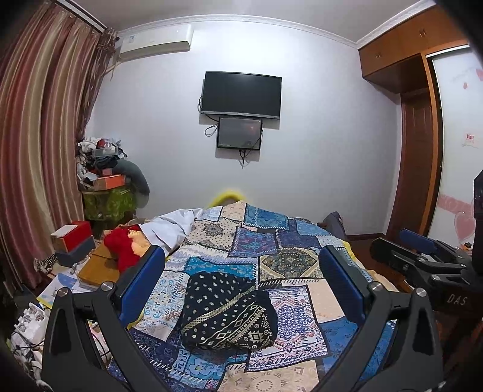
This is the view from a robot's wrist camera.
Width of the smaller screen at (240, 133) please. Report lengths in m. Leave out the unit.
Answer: 0.416
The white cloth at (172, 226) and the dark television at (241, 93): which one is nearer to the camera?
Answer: white cloth
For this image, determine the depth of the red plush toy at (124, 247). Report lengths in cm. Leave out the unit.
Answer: 59.1
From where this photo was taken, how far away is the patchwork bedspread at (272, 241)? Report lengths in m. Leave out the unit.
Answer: 0.841
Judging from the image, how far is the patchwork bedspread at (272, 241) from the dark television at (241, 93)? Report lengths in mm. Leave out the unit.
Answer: 1394
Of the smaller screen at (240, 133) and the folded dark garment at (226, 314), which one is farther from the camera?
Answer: smaller screen
